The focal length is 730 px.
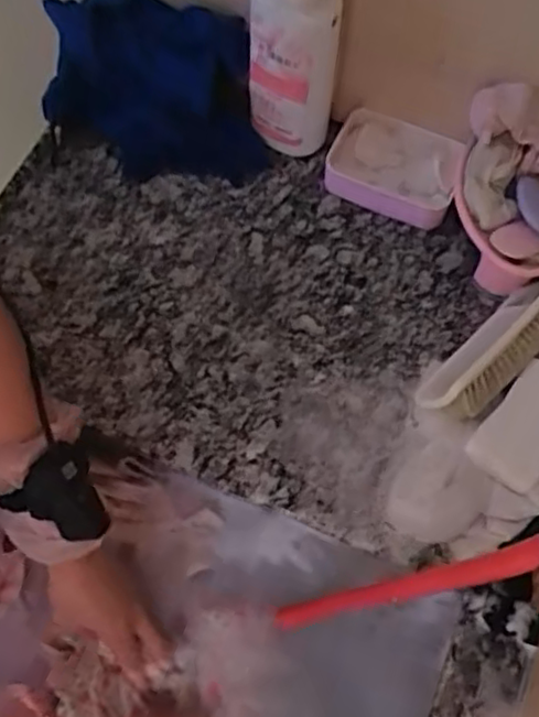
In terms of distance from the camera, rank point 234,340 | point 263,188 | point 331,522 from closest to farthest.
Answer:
point 331,522, point 234,340, point 263,188

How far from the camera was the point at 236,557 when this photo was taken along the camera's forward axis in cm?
69.1

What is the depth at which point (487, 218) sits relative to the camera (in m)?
0.639

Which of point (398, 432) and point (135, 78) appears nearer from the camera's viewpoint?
point (398, 432)

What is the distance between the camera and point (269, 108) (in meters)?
0.712

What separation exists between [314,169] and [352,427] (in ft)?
0.918

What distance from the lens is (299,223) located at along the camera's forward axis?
0.724m

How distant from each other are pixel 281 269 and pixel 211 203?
0.101 m

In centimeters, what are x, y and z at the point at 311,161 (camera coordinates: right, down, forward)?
(4.3, -19.9, 75.2)

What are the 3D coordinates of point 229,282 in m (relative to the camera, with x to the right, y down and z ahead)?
(-0.037, -0.072, 0.698)

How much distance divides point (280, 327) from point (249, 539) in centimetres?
20.6

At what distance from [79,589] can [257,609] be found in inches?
6.40

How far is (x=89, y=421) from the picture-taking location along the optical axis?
0.633 m

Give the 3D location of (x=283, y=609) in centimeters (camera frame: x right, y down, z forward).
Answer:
(1.3, 23.4, 66.7)

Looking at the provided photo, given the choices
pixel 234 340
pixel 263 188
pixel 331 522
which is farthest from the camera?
pixel 263 188

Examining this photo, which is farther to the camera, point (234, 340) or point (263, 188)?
point (263, 188)

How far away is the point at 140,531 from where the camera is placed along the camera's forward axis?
70.0 centimetres

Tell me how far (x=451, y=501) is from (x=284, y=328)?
0.707 feet

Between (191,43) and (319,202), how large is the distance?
0.625ft

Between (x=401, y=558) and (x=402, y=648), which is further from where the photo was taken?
(x=402, y=648)

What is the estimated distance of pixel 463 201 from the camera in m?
0.655

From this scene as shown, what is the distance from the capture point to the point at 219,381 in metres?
0.650

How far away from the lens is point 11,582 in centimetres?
67.6
